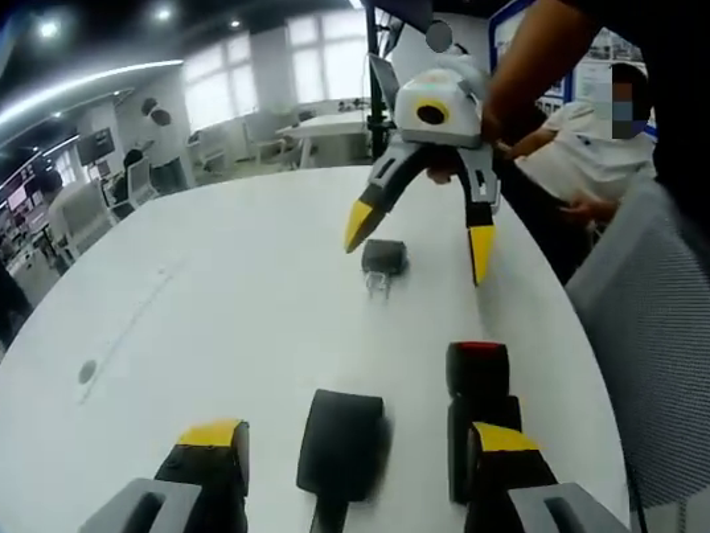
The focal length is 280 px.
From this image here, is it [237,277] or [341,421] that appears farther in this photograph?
[237,277]

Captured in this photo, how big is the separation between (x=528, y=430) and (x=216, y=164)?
4.686m

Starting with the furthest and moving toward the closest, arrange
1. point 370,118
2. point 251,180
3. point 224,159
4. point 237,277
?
point 224,159 → point 370,118 → point 251,180 → point 237,277

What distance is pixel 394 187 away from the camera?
0.843 feet

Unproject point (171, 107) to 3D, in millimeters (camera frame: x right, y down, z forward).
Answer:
(-3096, -2814, 3462)

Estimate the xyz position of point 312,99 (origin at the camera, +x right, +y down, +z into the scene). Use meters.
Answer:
(-0.558, -2.270, 3.283)

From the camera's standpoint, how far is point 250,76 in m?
3.193

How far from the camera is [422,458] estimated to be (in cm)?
15.6

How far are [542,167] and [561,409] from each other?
0.940m

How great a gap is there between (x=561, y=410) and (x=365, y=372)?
17.5 cm

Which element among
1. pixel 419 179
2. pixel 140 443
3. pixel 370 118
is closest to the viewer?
pixel 140 443

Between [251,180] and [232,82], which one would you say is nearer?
[251,180]

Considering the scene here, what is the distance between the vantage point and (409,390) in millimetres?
204

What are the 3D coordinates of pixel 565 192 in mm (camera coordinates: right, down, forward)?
(691, -263, 713)

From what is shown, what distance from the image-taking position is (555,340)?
220mm

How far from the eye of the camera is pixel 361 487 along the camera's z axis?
0.128m

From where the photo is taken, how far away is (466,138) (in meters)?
0.217

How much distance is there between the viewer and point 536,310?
0.257 meters

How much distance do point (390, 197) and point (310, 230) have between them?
0.706 feet

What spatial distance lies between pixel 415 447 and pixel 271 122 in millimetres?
2941

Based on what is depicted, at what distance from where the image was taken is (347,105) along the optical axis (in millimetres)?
3048

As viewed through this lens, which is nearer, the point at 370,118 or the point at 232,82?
the point at 370,118

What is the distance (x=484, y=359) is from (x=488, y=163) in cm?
17.2
